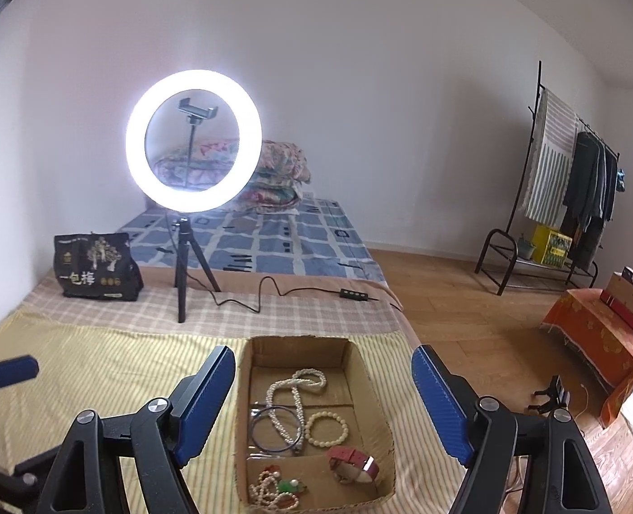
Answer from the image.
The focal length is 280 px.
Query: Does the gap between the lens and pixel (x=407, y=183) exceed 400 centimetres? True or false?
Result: false
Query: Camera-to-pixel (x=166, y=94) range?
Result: 35.8 centimetres
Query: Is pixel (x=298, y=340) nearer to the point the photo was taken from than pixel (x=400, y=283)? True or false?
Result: true
